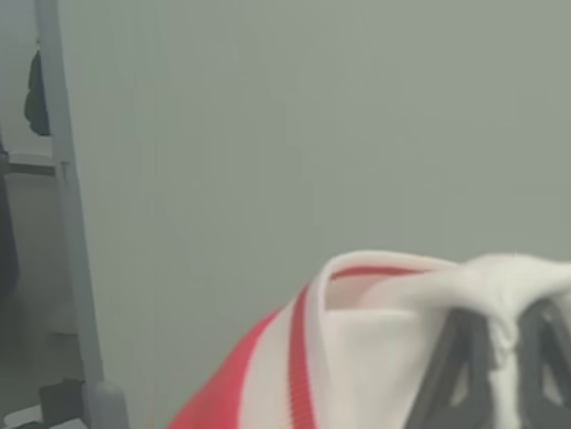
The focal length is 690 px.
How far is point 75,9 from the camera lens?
32.03 inches

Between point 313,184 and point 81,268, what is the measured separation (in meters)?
0.305

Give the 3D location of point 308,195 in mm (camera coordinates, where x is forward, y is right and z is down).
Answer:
(760, 25, -20)

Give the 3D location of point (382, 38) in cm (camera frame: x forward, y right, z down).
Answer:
(68.6, 9.3, -16.9)

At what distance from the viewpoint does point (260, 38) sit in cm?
73.7

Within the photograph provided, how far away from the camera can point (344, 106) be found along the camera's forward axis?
0.719m

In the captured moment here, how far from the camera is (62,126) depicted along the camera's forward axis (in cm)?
83.3

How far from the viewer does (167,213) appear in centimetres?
83.6

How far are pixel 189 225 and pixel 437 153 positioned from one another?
0.292m

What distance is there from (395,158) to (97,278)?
0.390 meters

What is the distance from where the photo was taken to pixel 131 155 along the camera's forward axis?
834 millimetres

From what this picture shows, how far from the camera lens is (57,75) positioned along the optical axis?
824mm

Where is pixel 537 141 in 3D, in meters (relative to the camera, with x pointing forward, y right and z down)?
(0.644, 0.237, -0.073)

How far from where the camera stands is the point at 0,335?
182.7 centimetres

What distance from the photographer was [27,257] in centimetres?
235.7
